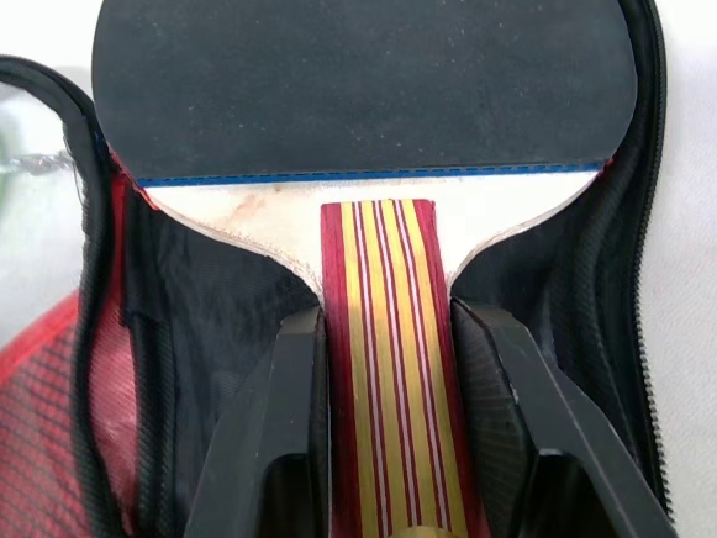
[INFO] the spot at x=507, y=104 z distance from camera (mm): 122
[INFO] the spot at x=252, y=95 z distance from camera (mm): 122
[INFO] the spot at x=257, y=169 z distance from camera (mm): 115
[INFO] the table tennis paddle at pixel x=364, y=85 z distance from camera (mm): 123
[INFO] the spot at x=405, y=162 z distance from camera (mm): 117
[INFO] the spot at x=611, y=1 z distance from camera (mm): 132
